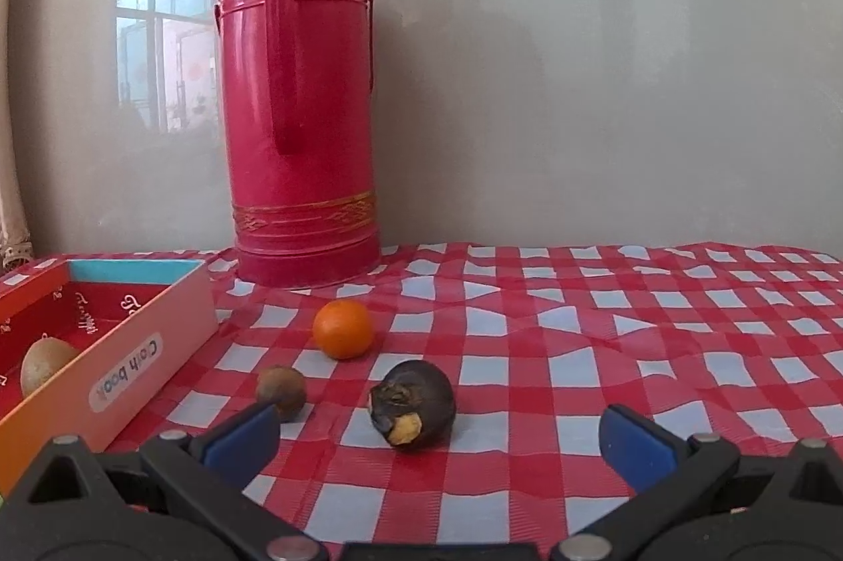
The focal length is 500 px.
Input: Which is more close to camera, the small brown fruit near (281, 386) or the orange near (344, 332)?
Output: small brown fruit
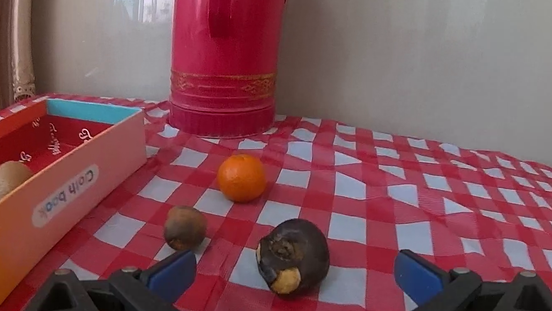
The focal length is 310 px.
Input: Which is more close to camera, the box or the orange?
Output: box
